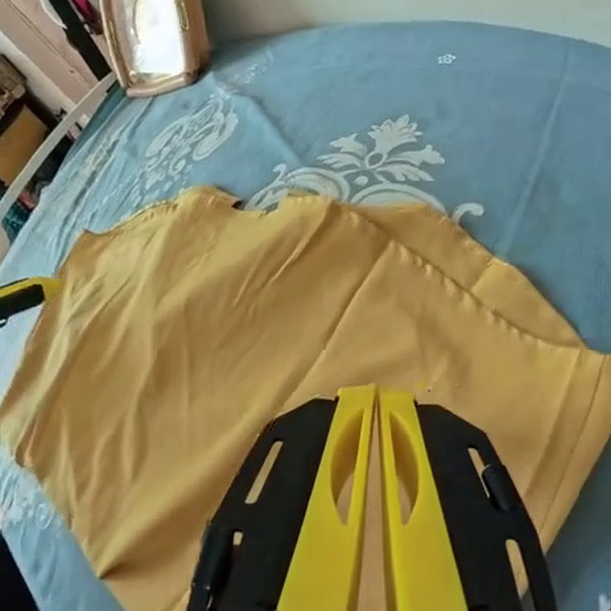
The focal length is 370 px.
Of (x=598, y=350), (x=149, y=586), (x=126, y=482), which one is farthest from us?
(x=126, y=482)

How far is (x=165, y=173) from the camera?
0.73 meters

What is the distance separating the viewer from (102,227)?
76.2cm

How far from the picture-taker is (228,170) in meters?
0.61

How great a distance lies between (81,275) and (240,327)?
452mm

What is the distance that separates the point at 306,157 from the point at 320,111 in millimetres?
119

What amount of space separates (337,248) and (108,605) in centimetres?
49.0

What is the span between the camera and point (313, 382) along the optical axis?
0.32 m

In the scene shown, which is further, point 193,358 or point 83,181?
point 83,181

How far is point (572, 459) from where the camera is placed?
18.7 centimetres

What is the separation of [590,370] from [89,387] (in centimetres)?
57.3

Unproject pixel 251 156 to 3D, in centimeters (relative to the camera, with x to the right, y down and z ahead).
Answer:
(-9.1, -24.2, 59.7)

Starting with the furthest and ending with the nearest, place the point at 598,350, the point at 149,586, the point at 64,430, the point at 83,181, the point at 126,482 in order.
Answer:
the point at 83,181 > the point at 64,430 > the point at 126,482 > the point at 149,586 > the point at 598,350

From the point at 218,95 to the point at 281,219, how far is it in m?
0.59

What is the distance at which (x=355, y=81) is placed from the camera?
58.8 cm

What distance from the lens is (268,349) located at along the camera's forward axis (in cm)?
35.9

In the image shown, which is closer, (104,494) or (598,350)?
(598,350)

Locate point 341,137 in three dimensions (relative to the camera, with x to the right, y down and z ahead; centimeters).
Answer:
(4.2, -24.0, 51.7)

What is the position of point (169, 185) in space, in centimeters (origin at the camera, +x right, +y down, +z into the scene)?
(-25.8, -23.4, 69.2)

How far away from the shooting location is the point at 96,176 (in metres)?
0.96

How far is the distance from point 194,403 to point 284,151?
1.266 ft

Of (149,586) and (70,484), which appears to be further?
(70,484)

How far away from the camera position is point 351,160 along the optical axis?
0.48 metres
